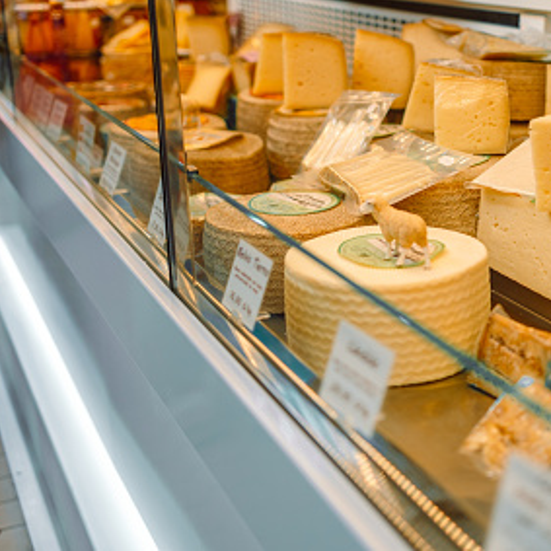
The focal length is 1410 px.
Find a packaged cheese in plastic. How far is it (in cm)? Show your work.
Location: (394, 170)
Edges: (326, 183), (479, 158)
Apparent size = sqrt((479 - 326)**2 + (183 - 158)**2) = 155 px
Actual size ~ 18.6 cm
Distance from the camera = focal length * actual size / apparent size = 1410 * 18.6 / 155 = 169.2 cm
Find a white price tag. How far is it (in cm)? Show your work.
Location: (357, 376)
Edges: (353, 326), (361, 433)
Apparent size = sqrt((361 - 353)**2 + (433 - 326)**2) = 107 px
Actual size ~ 8.7 cm
Distance from the camera = focal length * actual size / apparent size = 1410 * 8.7 / 107 = 114.6 cm
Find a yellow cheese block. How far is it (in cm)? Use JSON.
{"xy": [550, 244], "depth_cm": 149.8}
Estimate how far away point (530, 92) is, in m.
1.909
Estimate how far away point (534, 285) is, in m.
1.527
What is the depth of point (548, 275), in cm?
150.5
